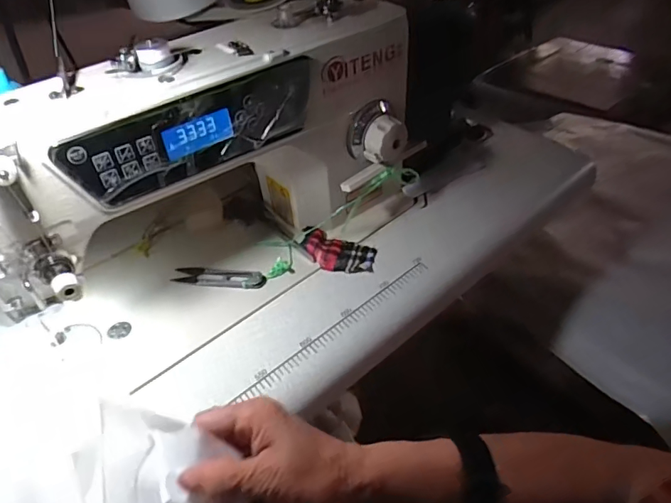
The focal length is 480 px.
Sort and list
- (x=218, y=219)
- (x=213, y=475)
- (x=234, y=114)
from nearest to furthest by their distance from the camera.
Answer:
(x=213, y=475)
(x=234, y=114)
(x=218, y=219)

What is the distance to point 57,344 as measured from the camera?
0.431 metres

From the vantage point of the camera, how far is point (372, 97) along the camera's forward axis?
0.467 metres

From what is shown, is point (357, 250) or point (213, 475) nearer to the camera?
point (213, 475)

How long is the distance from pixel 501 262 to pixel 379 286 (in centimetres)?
27.4

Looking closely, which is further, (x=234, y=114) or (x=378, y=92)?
(x=378, y=92)

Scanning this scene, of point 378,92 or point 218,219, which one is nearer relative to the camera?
point 378,92

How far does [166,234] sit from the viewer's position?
1.755 ft

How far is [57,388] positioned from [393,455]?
27.4cm

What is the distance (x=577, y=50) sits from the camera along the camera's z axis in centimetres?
154.1

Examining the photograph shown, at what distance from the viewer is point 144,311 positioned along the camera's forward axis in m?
0.477

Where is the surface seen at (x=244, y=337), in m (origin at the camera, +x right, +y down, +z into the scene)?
(-0.084, 0.079, 0.438)

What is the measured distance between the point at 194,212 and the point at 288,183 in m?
0.132

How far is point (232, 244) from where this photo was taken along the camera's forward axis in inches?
20.79

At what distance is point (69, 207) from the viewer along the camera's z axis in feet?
1.108

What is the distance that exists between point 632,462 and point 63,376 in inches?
17.06

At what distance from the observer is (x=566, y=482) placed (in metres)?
0.331

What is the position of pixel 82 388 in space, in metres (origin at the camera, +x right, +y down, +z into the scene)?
(-0.208, 0.113, 0.392)

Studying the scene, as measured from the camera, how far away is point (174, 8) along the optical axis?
0.738m

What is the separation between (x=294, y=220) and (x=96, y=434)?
0.270 metres

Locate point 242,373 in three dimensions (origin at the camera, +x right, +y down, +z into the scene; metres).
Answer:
(-0.081, 0.106, 0.414)

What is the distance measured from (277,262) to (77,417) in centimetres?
21.9

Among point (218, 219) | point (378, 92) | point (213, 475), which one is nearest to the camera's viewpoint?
point (213, 475)
